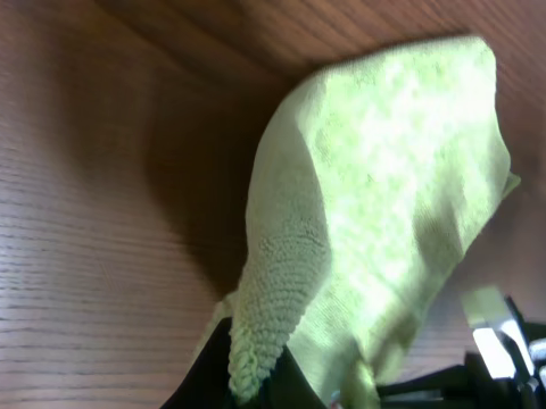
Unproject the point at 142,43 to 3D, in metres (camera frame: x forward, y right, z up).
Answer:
(0.157, -0.057, 0.071)

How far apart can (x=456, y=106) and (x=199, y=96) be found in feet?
0.623

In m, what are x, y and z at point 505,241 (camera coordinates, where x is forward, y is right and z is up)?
(0.387, 0.232, -0.037)

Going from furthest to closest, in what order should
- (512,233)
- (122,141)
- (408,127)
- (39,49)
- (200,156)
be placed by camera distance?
(512,233) → (408,127) → (200,156) → (122,141) → (39,49)

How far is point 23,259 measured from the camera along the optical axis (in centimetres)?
15.2

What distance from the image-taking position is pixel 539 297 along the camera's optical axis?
474 mm

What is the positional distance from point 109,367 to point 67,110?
13.3 cm

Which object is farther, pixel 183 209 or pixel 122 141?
pixel 183 209

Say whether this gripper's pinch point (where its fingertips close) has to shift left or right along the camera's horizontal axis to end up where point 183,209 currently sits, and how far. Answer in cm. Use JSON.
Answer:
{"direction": "left", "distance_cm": 3.7}

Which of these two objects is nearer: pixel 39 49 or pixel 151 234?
pixel 39 49

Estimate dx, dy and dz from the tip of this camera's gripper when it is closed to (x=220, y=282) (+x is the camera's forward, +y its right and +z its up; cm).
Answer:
(11.8, -2.2, -1.1)

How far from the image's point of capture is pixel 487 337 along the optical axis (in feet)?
0.711

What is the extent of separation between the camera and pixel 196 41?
6.66 inches

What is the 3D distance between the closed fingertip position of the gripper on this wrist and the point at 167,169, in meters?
0.107

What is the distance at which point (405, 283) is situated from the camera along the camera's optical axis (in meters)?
0.292

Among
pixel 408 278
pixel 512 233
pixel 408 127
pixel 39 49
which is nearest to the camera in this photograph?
pixel 39 49

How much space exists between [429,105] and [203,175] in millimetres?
164

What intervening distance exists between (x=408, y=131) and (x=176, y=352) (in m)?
0.203

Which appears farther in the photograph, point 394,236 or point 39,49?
point 394,236

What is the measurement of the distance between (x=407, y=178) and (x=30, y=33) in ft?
0.766

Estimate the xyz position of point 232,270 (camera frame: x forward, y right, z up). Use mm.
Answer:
(215, -24, -39)

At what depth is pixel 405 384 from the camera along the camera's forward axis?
269 mm

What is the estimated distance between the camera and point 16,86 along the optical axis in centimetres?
13.6

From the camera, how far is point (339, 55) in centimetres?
21.6

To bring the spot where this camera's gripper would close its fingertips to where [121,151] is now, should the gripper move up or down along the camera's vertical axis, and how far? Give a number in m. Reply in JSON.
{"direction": "up", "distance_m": 0.058}

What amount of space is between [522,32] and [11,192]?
0.369m

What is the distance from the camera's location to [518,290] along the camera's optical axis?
1.428ft
